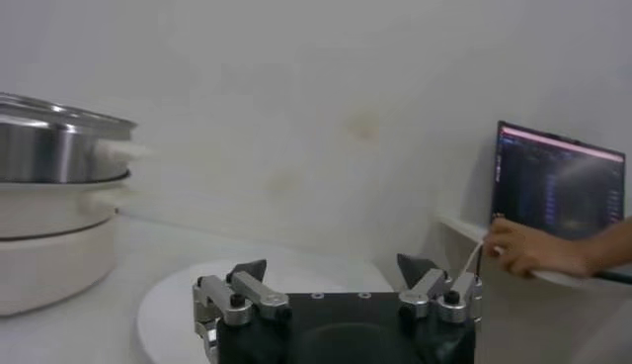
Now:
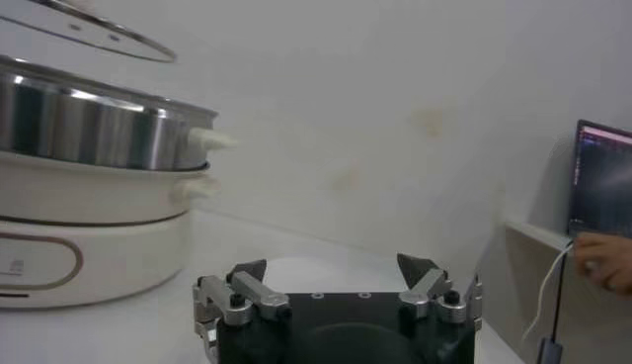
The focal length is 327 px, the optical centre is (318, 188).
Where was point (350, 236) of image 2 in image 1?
[294, 238]
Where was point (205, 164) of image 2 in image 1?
[126, 173]
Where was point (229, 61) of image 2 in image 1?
[167, 71]
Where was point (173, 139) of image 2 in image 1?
[82, 153]
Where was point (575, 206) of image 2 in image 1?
[496, 200]
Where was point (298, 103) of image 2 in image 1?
[237, 111]
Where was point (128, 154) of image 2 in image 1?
[33, 169]
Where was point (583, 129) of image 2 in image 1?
[502, 129]
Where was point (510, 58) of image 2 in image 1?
[435, 66]
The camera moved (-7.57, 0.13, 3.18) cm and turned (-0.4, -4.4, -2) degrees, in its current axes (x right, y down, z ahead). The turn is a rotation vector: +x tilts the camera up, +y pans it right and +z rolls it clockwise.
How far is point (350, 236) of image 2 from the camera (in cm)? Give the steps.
In image 1: (294, 238)
Lens distortion: small
With the camera's turn undone = (294, 238) rotated by (0.4, 4.4, 2) degrees = (317, 235)
Parallax in x = 317 − 350 = -33 px
Pixels from centre = 317 − 318 = -1 px
Depth = (focal length × move right − pixels from centre × move ahead) ÷ parallax = (327 × (-7.57) − (-1) × 3.18) ÷ (-33) = (-2475.39 − (-3.18)) ÷ (-33) = -2472.21 ÷ (-33) = 74.9 cm
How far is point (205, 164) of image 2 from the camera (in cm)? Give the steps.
In image 1: (126, 173)
Lens distortion: small
With the camera's turn undone = (126, 173) rotated by (0.4, 4.4, 2) degrees = (159, 165)
Parallax in x = 159 − 205 = -46 px
Pixels from centre = 159 − 318 = -159 px
Depth = (focal length × move right − pixels from centre × move ahead) ÷ parallax = (327 × (-7.57) − (-159) × 3.18) ÷ (-46) = (-2475.39 − (-505.62)) ÷ (-46) = -1969.77 ÷ (-46) = 42.8 cm
